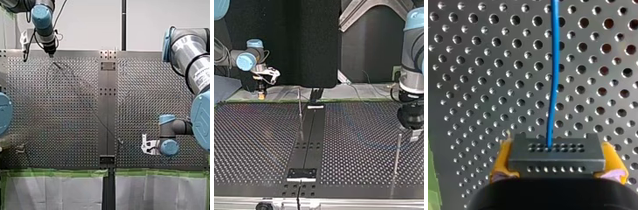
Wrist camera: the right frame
which is nearer, the spot at pixel <632, 13> or the grey connector seen at <556, 154>
Tell me briefly.
The grey connector seen at <556, 154> is nearer.
Find the distance between the spot at pixel <573, 158> and the camera. Tell me briefly.
It's 4.1 inches away.
What is the depth value of the spot at pixel <518, 114>? Tell me briefly.
Looks like 11.0 inches.
Is it more than 7 inches from the camera to the spot at pixel <621, 151>?
yep
What's the camera's distance to the spot at pixel <504, 116>? Tell me briefly.
It's roughly 11.4 inches from the lens.
How far do you reckon the spot at pixel <504, 116> is from the grey connector seen at <556, 154>? Tell me briefly.
They're about 7.4 inches apart.
Are the camera and the spot at pixel <575, 51> separated by more than 20 inches?
nope
how far apart the spot at pixel <621, 151> and the spot at pixel <575, 51>
Tell me briefly.
Just about 4.5 inches.
